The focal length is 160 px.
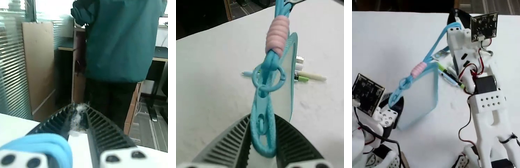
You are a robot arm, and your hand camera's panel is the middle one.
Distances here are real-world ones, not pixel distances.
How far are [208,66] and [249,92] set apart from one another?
141 mm

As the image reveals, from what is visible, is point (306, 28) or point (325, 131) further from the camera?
point (306, 28)

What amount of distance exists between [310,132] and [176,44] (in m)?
0.447

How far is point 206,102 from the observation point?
378mm

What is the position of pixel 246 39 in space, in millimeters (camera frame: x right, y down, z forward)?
(-42, -138, 492)

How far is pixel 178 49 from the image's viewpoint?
47.6 centimetres

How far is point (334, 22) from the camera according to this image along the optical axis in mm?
520

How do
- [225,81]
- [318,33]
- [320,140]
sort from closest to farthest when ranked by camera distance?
1. [320,140]
2. [225,81]
3. [318,33]

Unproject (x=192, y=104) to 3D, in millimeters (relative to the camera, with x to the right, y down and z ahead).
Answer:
(-156, 48, 377)

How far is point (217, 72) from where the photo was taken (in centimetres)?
42.7

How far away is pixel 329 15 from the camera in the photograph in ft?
1.780

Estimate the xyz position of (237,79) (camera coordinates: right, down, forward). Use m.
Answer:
(-0.057, -0.012, 0.412)

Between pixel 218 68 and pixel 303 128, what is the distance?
265 millimetres

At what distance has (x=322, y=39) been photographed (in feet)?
1.579

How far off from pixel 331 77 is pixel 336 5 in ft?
1.096

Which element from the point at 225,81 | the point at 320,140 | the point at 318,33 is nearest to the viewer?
the point at 320,140

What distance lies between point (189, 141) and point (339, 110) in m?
0.330

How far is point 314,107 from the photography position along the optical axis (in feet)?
1.181

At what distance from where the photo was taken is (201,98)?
0.385 m

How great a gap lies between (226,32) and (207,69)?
15.2 cm

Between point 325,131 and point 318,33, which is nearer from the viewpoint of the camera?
point 325,131

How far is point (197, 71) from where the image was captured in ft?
1.413

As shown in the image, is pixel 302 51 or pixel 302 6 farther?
pixel 302 6
